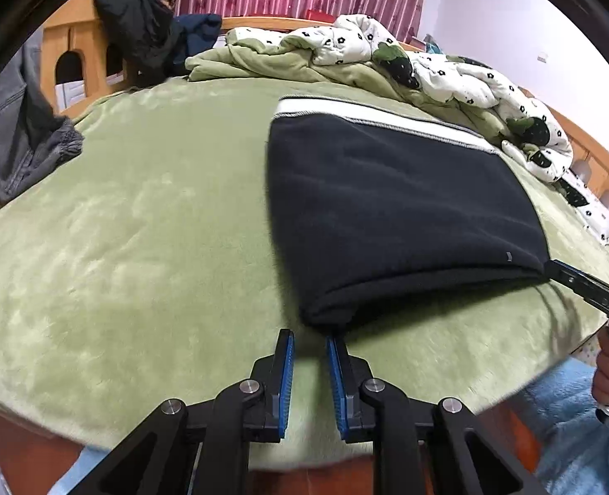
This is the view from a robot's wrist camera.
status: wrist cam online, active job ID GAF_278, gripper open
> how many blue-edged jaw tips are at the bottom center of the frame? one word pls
Two
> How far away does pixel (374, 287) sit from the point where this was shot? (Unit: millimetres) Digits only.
111
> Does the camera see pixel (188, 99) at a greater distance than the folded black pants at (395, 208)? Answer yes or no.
Yes
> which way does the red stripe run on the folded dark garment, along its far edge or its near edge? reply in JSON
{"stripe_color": "white", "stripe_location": "far edge", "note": "the stripe is white, not red"}
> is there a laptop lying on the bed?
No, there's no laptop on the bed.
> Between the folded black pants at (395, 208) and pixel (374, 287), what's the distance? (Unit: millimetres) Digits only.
67
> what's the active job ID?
It's GAF_278.
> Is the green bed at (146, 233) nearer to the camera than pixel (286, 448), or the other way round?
pixel (286, 448)
